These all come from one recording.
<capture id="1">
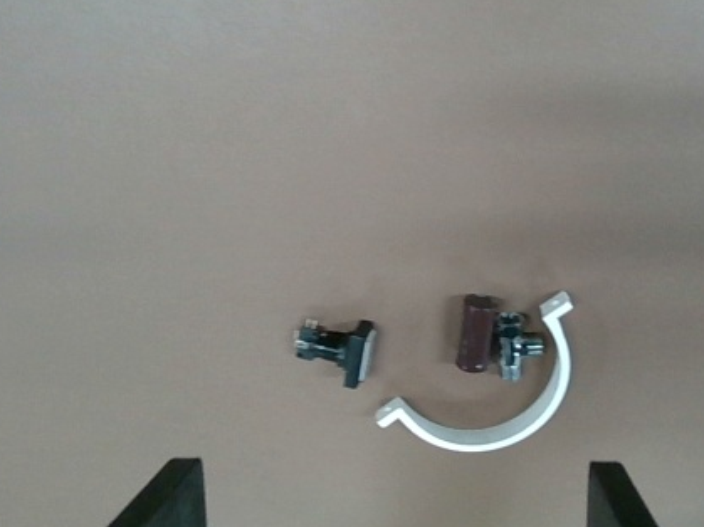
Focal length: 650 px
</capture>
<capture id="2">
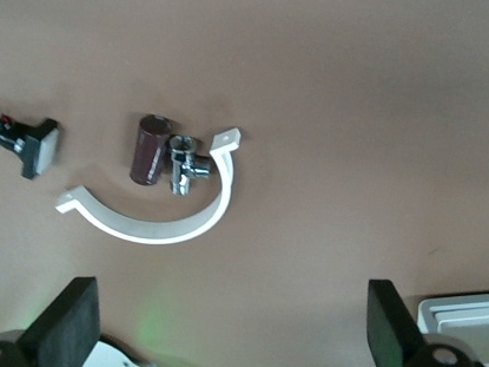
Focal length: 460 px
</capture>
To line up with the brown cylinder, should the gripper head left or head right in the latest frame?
left
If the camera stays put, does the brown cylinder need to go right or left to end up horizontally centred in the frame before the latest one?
left
